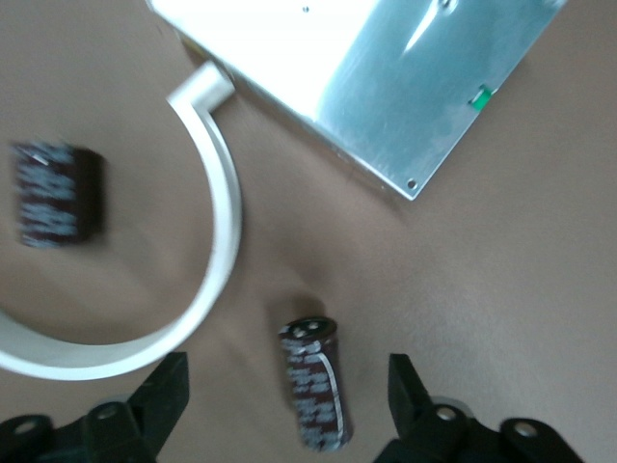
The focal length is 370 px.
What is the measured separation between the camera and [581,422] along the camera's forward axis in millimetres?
214

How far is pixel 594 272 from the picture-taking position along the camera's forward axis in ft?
0.651

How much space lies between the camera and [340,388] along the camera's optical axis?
0.189 m

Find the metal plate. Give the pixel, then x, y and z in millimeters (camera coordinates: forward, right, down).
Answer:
(387, 77), at (146, 30, -62)

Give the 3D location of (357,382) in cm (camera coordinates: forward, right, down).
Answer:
(20.7, 2.5, 8.2)

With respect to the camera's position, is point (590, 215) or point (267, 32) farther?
point (590, 215)

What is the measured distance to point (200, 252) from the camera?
0.192m

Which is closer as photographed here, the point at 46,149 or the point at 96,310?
the point at 46,149

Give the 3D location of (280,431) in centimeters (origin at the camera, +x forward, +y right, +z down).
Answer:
(21.2, -1.8, 11.2)

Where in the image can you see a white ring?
(218,222)

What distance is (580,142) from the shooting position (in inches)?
7.34

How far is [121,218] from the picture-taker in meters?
0.189

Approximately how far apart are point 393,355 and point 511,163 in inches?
4.54

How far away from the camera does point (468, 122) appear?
0.491 feet

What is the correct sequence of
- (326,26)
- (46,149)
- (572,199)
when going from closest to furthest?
(326,26)
(46,149)
(572,199)

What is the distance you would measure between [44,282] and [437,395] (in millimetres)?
221

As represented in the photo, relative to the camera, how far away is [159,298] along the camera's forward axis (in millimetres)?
196

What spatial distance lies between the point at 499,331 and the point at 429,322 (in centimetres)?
4.0

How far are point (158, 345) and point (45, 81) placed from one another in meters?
0.138

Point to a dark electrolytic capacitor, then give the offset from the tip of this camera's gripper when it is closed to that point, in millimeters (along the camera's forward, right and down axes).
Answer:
(316, 381), offset (18, 13, 9)
